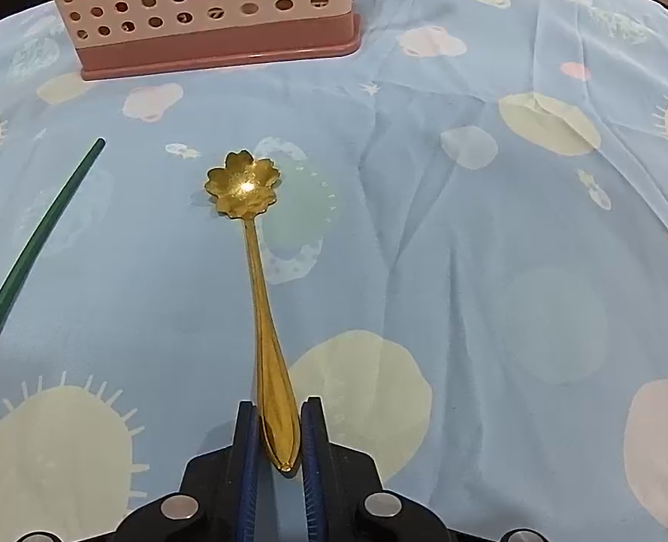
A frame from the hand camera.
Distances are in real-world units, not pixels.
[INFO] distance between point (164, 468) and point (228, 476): 4.2 centimetres
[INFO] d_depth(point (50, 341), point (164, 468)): 2.6 centimetres
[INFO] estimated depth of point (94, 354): 13.9 centimetres
